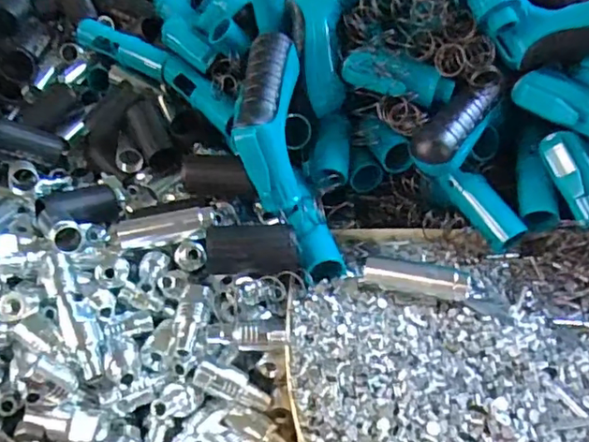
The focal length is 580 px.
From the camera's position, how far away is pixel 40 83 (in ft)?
2.066

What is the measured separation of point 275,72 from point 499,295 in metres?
0.234

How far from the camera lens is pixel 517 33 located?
17.25 inches

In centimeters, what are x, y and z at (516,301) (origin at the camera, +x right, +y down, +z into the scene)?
(15.9, 5.7, 41.8)

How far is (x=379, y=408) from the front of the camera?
1.081ft

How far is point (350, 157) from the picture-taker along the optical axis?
502 mm

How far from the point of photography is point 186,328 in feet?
1.249

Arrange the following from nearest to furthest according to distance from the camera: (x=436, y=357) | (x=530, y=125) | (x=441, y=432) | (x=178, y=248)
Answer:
1. (x=441, y=432)
2. (x=436, y=357)
3. (x=178, y=248)
4. (x=530, y=125)

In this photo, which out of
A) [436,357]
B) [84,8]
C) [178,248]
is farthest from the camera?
[84,8]

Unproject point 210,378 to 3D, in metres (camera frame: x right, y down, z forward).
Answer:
(-0.053, 0.100, 0.369)

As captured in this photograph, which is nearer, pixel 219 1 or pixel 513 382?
pixel 513 382

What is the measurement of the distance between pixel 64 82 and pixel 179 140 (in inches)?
7.49

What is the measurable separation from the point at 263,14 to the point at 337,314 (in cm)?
29.7

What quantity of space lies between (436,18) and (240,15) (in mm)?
204

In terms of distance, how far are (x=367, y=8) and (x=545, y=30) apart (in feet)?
0.437

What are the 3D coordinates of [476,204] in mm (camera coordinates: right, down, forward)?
(143, -13, 460)

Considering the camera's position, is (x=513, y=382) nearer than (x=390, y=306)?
Yes

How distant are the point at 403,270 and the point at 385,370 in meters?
0.081

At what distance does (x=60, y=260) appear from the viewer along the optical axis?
419 millimetres

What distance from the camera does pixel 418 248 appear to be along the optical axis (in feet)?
1.532

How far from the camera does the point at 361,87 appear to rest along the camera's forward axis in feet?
1.491

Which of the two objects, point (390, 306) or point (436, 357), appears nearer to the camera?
point (436, 357)

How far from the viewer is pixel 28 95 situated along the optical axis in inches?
24.86
